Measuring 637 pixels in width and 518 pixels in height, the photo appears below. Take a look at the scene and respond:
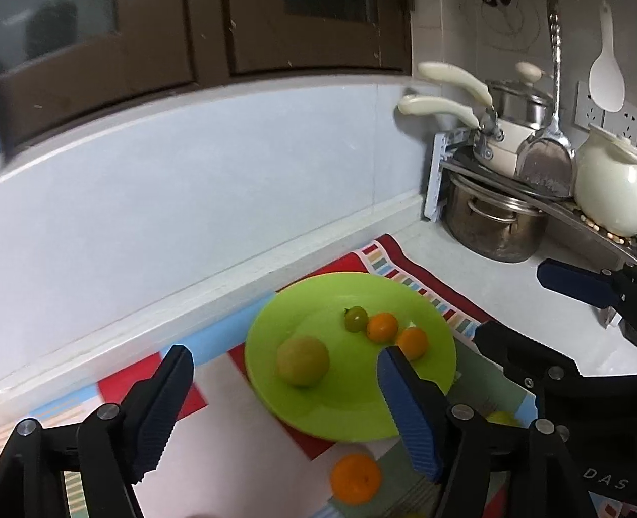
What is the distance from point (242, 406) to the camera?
0.879 feet

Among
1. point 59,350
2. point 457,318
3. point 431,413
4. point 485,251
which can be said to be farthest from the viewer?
point 485,251

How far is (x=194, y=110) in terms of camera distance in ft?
0.774

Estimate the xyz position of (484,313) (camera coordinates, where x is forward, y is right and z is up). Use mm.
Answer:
(363, 220, -69)

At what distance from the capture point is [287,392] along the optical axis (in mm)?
266

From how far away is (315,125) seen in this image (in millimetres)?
332

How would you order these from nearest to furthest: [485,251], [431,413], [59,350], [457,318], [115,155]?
[431,413] → [115,155] → [59,350] → [457,318] → [485,251]

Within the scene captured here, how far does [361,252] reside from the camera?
1.415ft

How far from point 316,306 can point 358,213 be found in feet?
0.539

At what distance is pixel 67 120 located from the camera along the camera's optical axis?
204 millimetres

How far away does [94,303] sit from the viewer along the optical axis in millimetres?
245

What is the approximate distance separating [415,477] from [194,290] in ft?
0.962

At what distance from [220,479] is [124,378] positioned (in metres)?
0.152

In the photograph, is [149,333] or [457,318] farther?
[457,318]

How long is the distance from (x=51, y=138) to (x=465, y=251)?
0.580 m

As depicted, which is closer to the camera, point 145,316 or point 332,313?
point 145,316

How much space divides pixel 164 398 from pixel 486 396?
0.309 metres

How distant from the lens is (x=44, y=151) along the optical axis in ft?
0.555

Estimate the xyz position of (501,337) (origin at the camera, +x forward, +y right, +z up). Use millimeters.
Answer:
(118, 82, -33)

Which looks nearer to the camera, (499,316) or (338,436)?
(338,436)

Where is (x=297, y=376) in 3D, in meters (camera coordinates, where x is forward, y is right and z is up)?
(0.261, -0.017, -0.104)

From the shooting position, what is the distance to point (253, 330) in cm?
32.0

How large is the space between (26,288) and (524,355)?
36.0 centimetres
